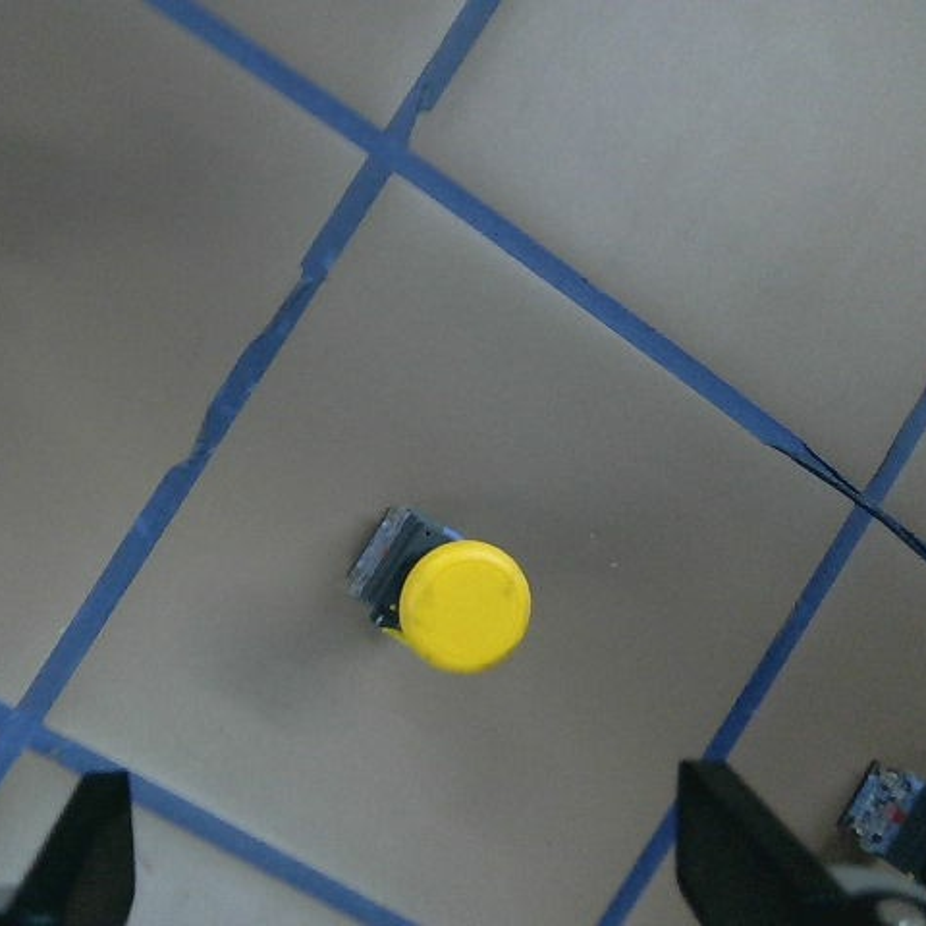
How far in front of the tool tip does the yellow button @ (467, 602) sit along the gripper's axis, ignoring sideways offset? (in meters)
approximately 0.101 m

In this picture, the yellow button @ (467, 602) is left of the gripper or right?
right

